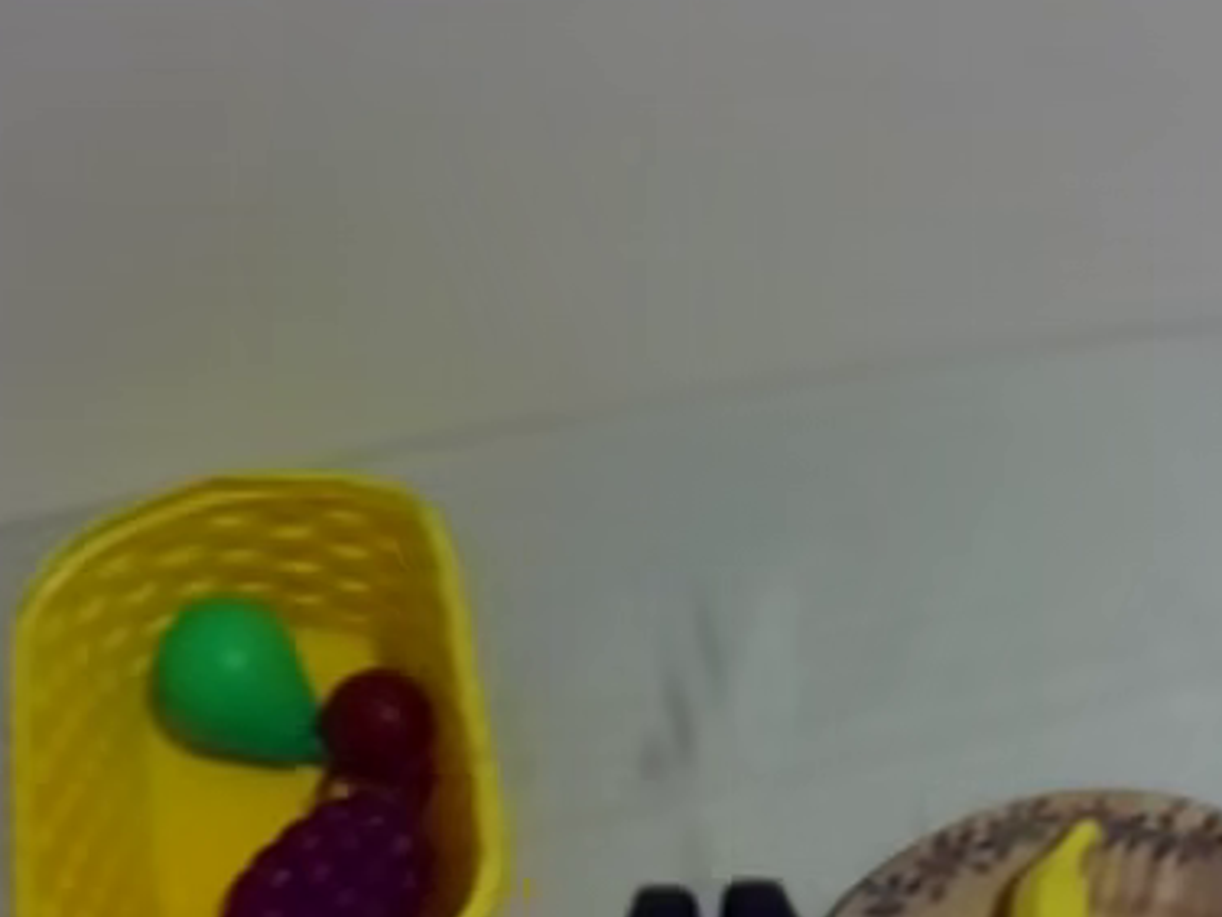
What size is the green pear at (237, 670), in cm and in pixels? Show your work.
Physical size ≈ 7.3 cm
Endpoints: (237, 599), (237, 762)
Apparent size = 762 − 599 = 163 px
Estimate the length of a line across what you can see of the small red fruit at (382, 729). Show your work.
Physical size ≈ 4.9 cm
Endpoints: (367, 778), (400, 673)
Apparent size = √((400 − 367)² + (778 − 673)²) = 110 px
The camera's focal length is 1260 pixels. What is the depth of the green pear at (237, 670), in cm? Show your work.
Distance = focal length × physical size ÷ apparent size = 1260 × 7.3 ÷ 163 = 56.4 cm
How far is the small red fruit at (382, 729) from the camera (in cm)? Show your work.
Distance = focal length × physical size ÷ apparent size = 1260 × 4.9 ÷ 110 = 56.1 cm
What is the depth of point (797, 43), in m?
0.51
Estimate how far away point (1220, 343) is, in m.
0.71
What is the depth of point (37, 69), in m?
0.43
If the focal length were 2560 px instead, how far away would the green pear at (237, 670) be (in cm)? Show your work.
Distance = focal length × physical size ÷ apparent size = 2560 × 7.3 ÷ 163 = 114.7 cm
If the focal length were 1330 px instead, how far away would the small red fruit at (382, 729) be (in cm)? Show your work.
Distance = focal length × physical size ÷ apparent size = 1330 × 4.9 ÷ 110 = 59.2 cm
